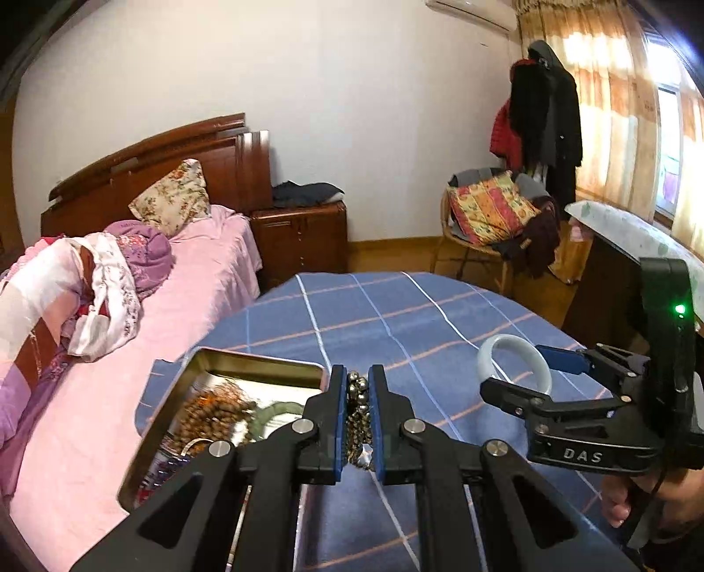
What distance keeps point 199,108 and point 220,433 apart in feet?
6.109

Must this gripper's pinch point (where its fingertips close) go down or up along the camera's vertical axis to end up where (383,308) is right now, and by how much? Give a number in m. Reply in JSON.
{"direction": "up", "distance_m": 0.028}

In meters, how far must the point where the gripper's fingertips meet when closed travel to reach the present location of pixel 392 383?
0.172

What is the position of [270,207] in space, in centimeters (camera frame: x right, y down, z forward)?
(-47.9, -55.3, 143.6)

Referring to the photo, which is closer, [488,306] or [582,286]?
[488,306]

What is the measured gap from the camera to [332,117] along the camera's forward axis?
145.5 centimetres

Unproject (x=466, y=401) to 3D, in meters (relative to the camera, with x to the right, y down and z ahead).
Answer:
(0.121, 0.106, 0.264)

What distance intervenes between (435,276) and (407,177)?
5.295 feet

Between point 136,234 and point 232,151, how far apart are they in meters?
0.809

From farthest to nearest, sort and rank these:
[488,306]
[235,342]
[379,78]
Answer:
[379,78] > [488,306] > [235,342]

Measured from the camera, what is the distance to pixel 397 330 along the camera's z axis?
0.358 meters

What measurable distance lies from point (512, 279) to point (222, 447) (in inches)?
53.33

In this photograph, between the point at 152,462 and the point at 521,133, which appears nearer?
the point at 152,462

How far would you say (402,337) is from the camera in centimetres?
34.7

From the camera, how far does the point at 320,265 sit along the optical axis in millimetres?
1562

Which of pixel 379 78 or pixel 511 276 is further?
pixel 379 78

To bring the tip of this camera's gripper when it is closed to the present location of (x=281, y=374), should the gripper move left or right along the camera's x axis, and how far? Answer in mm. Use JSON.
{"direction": "left", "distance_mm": 75}

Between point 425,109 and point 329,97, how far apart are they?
68.9cm

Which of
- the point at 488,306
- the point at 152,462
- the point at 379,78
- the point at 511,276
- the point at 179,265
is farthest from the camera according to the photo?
the point at 379,78

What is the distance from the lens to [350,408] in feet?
0.364

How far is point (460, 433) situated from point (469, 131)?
220.4cm

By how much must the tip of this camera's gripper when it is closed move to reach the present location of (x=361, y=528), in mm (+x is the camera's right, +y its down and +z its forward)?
(6, 144, 30)

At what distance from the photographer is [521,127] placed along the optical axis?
121.1 centimetres

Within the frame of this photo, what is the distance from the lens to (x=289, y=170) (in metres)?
1.582

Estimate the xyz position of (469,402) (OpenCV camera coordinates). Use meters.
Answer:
(0.124, 0.107, 0.262)

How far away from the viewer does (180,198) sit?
1109 mm

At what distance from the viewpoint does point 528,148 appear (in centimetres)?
125.8
